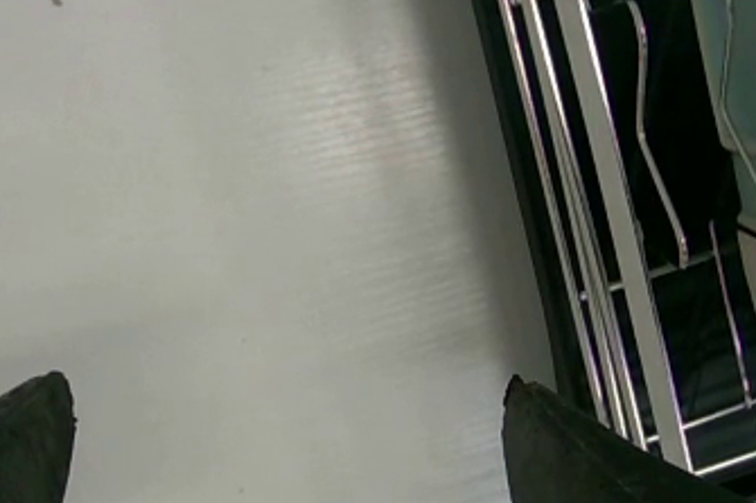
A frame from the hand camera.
Tell me whether the dish rack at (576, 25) sits left of the fingers.
nope
How far should I advance the hand so its fingertips are level with the dish rack?
119 millimeters
